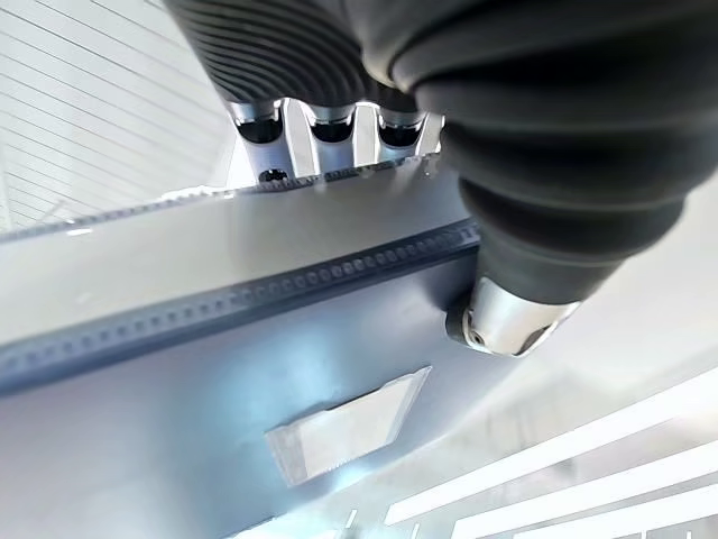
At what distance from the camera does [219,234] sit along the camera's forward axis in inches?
3.53

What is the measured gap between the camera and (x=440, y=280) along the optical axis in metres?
0.109

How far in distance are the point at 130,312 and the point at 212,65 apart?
65mm

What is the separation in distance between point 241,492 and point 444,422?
117 mm

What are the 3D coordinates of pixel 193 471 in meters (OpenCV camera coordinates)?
(-0.062, 0.065, 0.126)

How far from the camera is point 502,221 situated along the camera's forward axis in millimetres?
77

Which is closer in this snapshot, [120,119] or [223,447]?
[223,447]

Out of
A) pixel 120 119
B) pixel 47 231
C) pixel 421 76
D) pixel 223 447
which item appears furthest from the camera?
pixel 120 119

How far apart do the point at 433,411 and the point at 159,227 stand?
0.532ft

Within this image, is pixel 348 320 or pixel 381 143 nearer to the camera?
pixel 348 320

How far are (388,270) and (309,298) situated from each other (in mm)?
24

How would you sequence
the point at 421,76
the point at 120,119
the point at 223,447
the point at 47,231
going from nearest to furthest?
the point at 421,76, the point at 47,231, the point at 223,447, the point at 120,119

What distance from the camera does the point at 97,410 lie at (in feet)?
0.273

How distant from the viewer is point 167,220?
3.53 inches

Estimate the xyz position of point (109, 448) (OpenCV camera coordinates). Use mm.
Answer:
(-70, 43, 96)

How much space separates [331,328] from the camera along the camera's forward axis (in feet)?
0.350

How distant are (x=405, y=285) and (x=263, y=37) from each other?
0.070 meters

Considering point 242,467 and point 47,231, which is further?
point 242,467

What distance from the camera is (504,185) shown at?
0.068m

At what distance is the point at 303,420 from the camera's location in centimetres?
14.8

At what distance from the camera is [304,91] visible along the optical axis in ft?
0.333

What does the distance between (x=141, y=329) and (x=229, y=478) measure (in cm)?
10.0

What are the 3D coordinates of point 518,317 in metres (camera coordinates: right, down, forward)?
(0.040, 0.007, 0.093)
